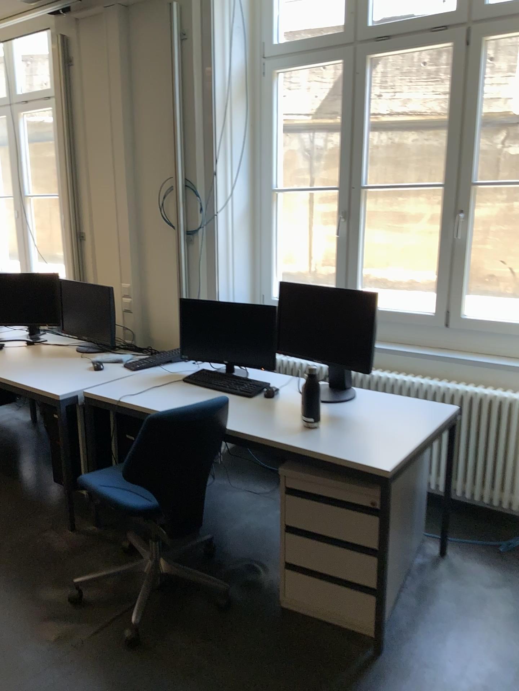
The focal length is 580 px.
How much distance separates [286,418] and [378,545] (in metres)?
0.61

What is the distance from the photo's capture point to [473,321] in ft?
10.2

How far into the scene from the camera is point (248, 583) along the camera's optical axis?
8.19ft

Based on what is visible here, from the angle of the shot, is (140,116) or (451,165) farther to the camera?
(140,116)

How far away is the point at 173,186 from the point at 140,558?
6.59 feet

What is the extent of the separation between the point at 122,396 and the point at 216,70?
202cm

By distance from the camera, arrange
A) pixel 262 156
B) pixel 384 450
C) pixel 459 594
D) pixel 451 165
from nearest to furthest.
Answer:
pixel 384 450, pixel 459 594, pixel 451 165, pixel 262 156

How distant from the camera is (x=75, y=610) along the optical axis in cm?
233

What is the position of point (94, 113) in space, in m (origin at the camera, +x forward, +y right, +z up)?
(3.69, -1.05, 1.44)

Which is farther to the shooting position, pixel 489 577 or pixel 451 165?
pixel 451 165

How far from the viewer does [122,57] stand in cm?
348

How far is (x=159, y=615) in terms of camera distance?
7.52ft

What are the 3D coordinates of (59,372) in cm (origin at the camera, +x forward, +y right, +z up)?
(313, -108, -19)

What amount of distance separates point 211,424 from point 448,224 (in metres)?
1.78

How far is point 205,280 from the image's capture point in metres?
3.54

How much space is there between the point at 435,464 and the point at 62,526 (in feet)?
6.22

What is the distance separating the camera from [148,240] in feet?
12.0

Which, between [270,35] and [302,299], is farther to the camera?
[270,35]

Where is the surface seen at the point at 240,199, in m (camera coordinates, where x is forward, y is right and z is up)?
(3.71, -0.11, 0.89)

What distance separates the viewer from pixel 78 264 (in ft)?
13.2

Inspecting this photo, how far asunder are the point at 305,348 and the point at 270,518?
94 cm

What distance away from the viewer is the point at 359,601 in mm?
2193

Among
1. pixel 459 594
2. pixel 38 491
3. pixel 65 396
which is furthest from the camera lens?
pixel 38 491
